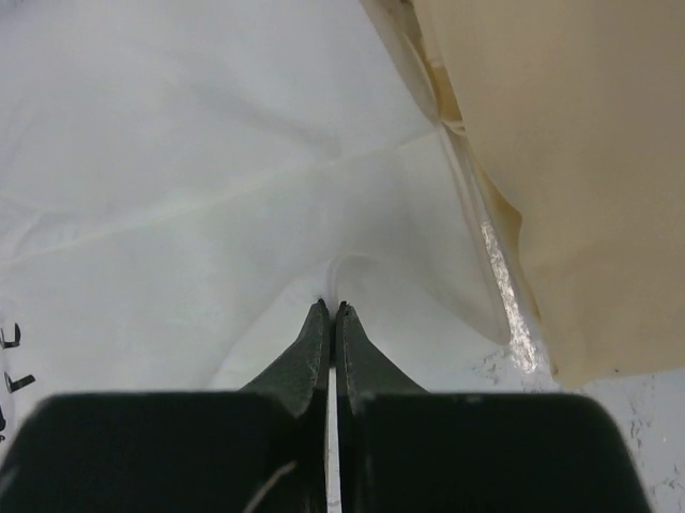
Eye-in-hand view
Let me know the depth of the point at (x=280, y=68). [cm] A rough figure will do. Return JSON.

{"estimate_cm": 19}

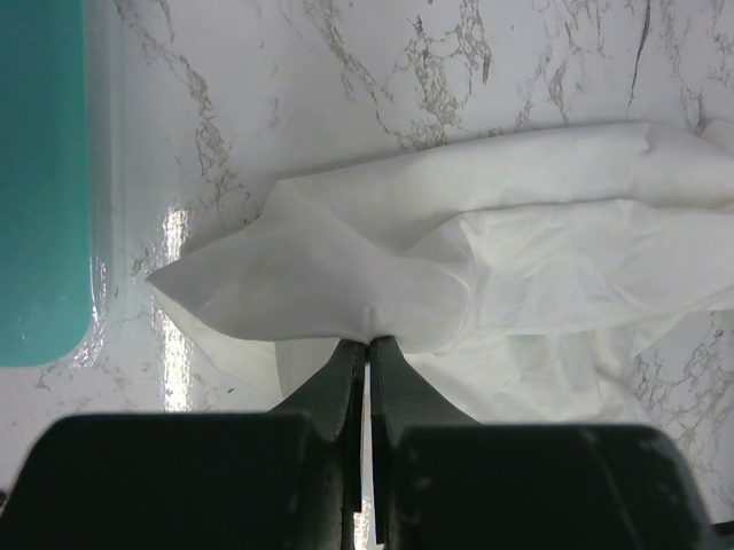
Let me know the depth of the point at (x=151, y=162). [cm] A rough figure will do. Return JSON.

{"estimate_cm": 28}

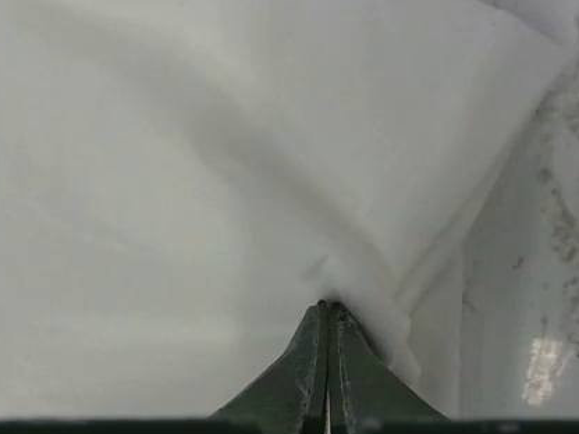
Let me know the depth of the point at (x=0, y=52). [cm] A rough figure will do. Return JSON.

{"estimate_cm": 18}

